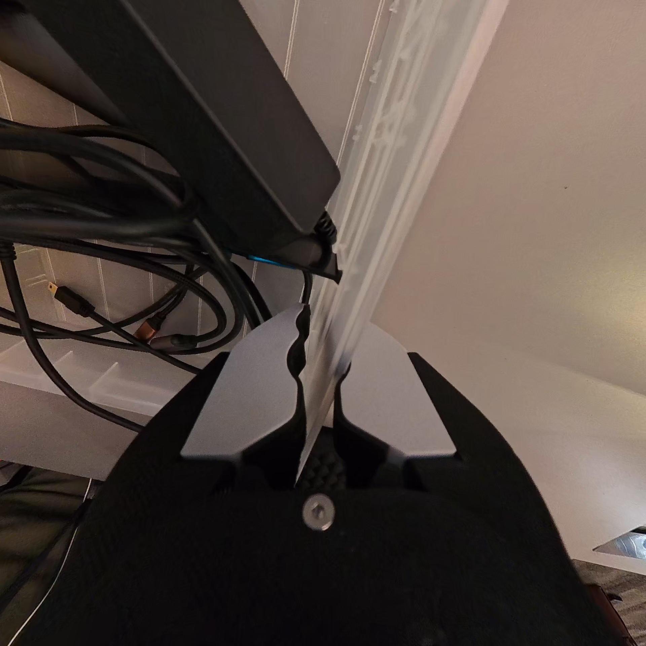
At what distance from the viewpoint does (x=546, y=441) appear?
0.815 ft

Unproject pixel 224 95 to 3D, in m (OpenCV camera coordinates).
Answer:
(-0.023, -0.053, 0.063)

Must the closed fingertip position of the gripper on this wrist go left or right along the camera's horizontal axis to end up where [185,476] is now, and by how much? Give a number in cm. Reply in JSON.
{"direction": "left", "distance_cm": 2.9}

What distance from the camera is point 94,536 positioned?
0.050 meters

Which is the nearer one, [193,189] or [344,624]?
[344,624]

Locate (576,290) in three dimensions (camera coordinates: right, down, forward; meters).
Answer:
(0.162, -0.021, 0.173)

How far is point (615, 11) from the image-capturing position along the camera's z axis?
0.111 metres

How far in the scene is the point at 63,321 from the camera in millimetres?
207

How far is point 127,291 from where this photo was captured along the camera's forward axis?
19.7 cm

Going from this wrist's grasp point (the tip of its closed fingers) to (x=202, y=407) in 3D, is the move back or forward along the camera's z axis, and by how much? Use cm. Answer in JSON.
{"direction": "back", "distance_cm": 7.0}

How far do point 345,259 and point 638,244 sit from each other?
18.4 cm

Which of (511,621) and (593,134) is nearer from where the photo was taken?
(511,621)

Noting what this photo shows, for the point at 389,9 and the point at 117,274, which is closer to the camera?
the point at 389,9

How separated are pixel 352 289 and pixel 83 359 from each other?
0.228 meters

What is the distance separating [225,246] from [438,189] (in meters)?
0.122

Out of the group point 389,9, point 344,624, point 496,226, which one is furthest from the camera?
point 496,226

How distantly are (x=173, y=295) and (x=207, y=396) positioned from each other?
0.423 ft

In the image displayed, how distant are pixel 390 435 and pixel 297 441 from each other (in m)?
0.026

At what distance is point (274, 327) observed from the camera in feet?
0.358

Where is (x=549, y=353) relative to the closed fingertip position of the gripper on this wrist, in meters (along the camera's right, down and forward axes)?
(0.168, 0.029, 0.053)

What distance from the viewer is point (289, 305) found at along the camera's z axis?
0.192 metres

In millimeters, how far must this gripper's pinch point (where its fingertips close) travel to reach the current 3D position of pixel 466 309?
107

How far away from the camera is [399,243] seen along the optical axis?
0.073m

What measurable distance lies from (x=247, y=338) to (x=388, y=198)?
6.8 centimetres

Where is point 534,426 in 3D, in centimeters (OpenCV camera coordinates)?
(18.6, 9.1, 23.8)

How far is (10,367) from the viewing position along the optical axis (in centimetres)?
17.6

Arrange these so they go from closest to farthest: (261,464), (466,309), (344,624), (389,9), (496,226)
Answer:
1. (344,624)
2. (261,464)
3. (389,9)
4. (496,226)
5. (466,309)
